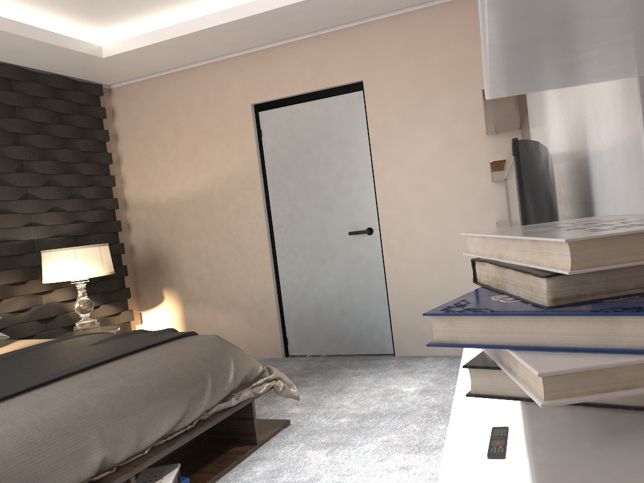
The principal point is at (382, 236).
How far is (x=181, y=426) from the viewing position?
2.34m

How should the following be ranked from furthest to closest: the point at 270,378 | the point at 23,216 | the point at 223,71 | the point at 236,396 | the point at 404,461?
1. the point at 223,71
2. the point at 23,216
3. the point at 270,378
4. the point at 236,396
5. the point at 404,461

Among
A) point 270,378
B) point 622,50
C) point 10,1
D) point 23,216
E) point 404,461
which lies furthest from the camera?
point 23,216

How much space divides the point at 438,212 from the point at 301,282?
1304mm

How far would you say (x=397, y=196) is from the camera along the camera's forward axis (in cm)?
410

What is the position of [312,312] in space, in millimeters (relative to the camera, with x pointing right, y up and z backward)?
(-569, -620, -4496)

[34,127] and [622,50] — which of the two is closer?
[622,50]

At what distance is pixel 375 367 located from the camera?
156 inches

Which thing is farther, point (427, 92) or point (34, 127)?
point (34, 127)

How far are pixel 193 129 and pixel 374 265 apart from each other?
1.97 meters

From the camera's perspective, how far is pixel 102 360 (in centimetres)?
232

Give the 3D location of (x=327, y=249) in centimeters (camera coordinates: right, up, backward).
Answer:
(-44, -11, -440)

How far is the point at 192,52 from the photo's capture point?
14.1 ft

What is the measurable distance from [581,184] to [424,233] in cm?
285

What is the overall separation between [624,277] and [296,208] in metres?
4.19

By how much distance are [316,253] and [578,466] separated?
4.19m

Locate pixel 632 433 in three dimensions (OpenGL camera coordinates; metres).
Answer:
(0.15, -0.12, -0.33)

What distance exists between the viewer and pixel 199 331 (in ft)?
16.0

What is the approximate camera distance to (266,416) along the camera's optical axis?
3.20 meters

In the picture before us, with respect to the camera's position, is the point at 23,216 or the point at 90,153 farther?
the point at 90,153

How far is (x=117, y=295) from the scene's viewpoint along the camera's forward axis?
15.8ft

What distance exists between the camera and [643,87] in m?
0.68

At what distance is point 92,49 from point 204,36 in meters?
0.87
